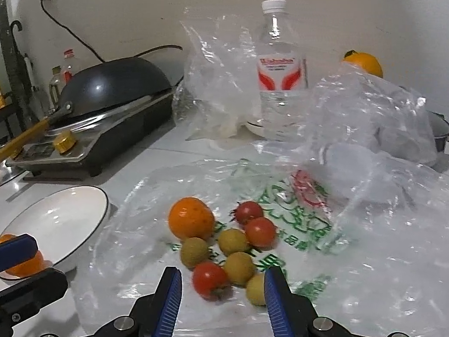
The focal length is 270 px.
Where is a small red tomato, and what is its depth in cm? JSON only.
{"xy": [260, 231], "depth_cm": 23.1}
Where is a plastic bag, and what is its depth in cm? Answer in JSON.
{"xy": [375, 241], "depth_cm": 20.4}
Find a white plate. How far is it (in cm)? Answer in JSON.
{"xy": [64, 219], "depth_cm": 32.3}
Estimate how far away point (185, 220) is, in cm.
23.6
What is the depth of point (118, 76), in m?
0.50
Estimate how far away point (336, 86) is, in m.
0.24
